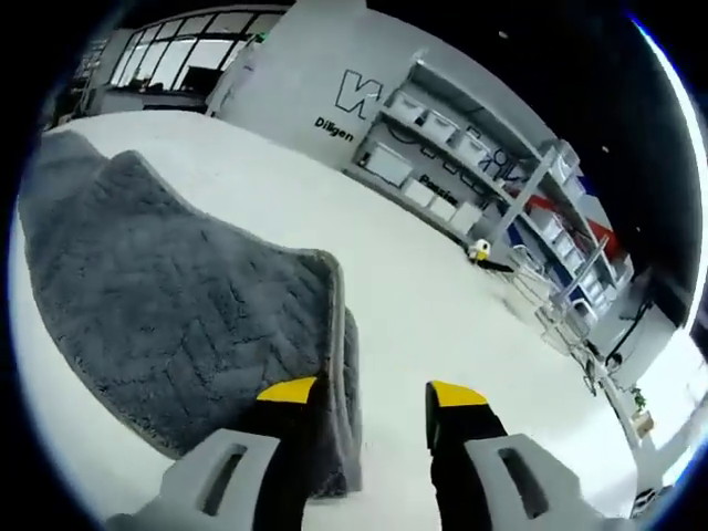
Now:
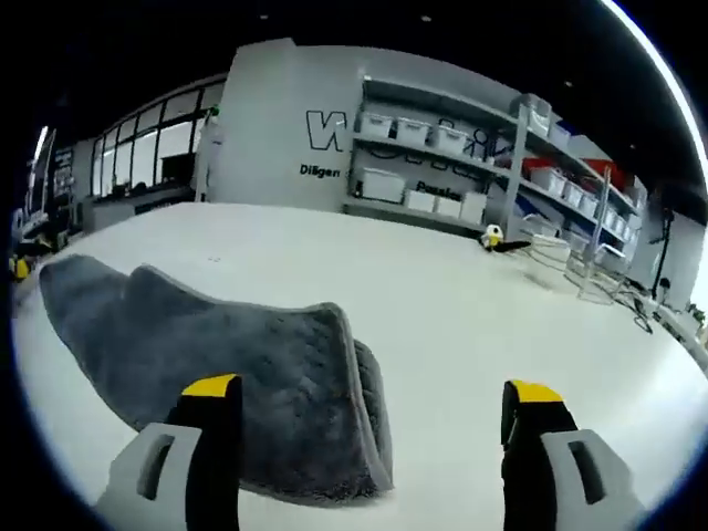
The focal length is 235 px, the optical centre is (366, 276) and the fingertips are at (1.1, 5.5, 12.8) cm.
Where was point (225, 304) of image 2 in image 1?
[204, 218]
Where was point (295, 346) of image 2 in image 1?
[274, 291]
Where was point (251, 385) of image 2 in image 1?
[211, 327]
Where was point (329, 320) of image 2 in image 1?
[321, 272]
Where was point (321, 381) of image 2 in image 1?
[298, 342]
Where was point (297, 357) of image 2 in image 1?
[273, 305]
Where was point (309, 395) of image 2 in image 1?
[280, 357]
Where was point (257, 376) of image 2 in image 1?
[221, 316]
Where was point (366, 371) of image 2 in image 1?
[349, 340]
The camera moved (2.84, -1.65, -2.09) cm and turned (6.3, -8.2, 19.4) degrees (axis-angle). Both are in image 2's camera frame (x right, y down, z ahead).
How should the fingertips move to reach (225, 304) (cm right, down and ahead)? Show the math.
Match in image 1: (204, 218)
Lens distortion: too large to triangulate
Depth by eye ≈ 22.4 cm
Right of the camera ≈ -15.7 cm
Down from the camera ≈ 3.2 cm
From the fingertips = (right, down, depth) - fingertips = (-15.7, 3.2, 22.4) - (1.1, 5.5, 12.8) = (-16.8, -2.3, 9.6) cm
Between the fingers? no
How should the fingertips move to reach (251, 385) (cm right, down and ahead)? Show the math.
Match in image 1: (211, 327)
Lens distortion: too large to triangulate
Depth by eye ≈ 14.3 cm
Right of the camera ≈ -8.4 cm
Down from the camera ≈ 8.0 cm
From the fingertips = (right, down, depth) - fingertips = (-8.4, 8.0, 14.3) - (1.1, 5.5, 12.8) = (-9.5, 2.5, 1.5) cm
Between the fingers? no
